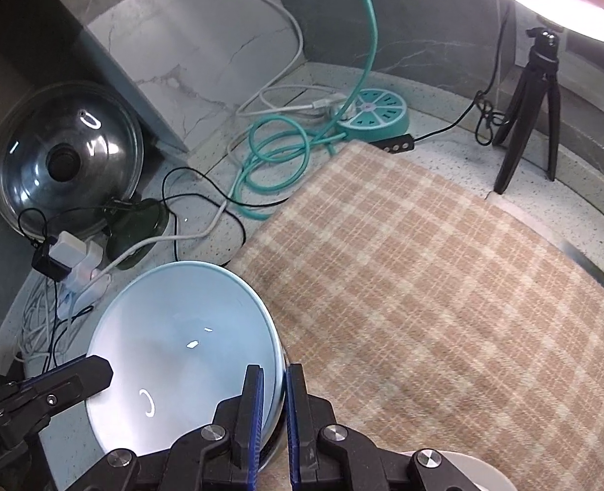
Question: Depth to the surface at (261, 78), please. Give it in cm. Roughly is fine. Return JSON.
Answer: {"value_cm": 48}

Question: Checking: how far is the surface at (385, 336) from my camera right now? Give it in cm. Roughly is fine. Return JSON.
Answer: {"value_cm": 24}

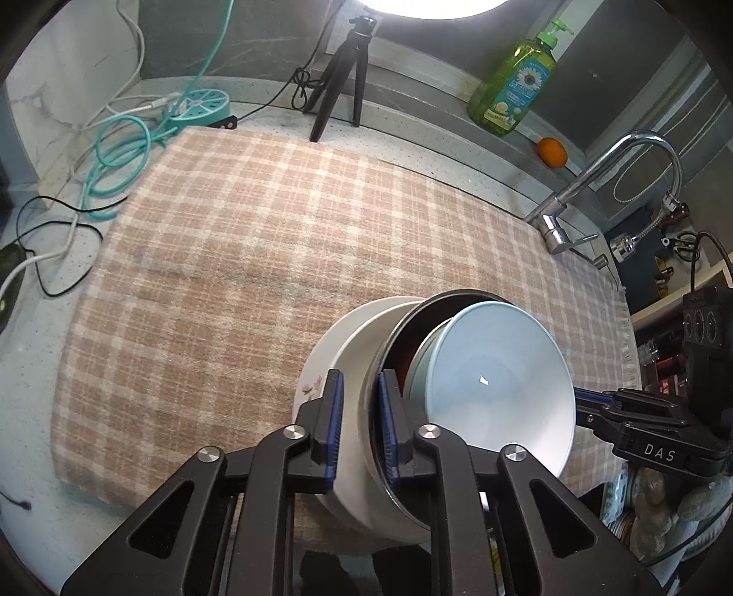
Question: Depth to the surface at (451, 250), please. Give it in cm. Roughly is fine. Return JSON.
Answer: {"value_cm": 31}

Question: Checking: how far is the surface at (446, 234) from my camera right now? Give it in cm. Roughly is fine. Return JSON.
Answer: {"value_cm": 32}

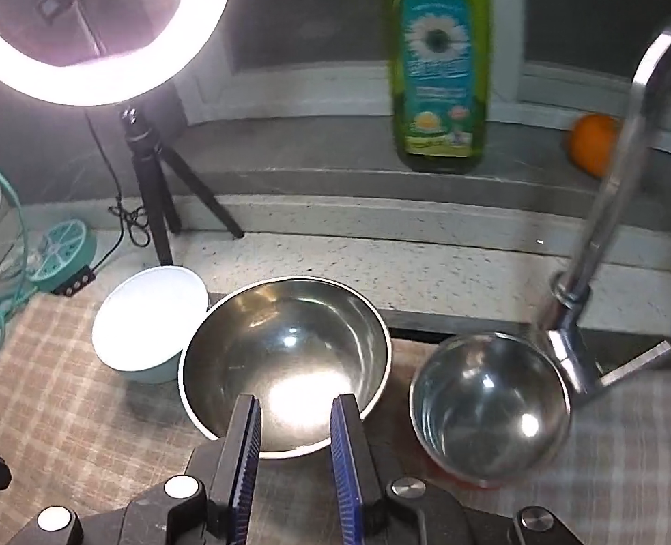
Question: Depth to the surface at (281, 114), please. Give it in cm. Roughly is fine. Return JSON.
Answer: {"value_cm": 51}

Question: Checking: how far is the surface at (285, 13) from my camera right now? Give it in cm. Roughly is fine. Return JSON.
Answer: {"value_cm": 43}

